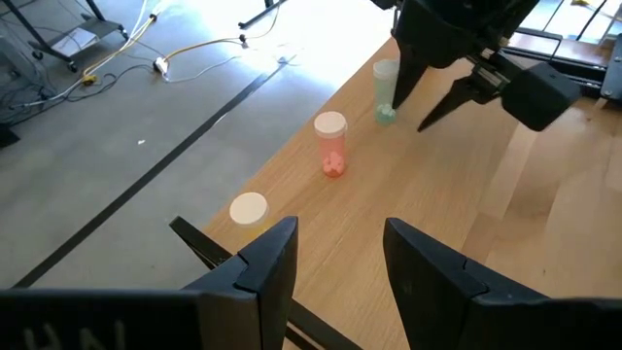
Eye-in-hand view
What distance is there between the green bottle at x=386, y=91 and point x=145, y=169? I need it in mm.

about 1841 mm

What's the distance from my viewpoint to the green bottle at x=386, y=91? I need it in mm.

about 327 mm

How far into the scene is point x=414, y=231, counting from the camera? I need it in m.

about 0.092 m

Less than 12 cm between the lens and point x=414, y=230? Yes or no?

yes

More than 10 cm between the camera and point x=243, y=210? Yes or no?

yes

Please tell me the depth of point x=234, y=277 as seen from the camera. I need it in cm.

about 6.4 cm

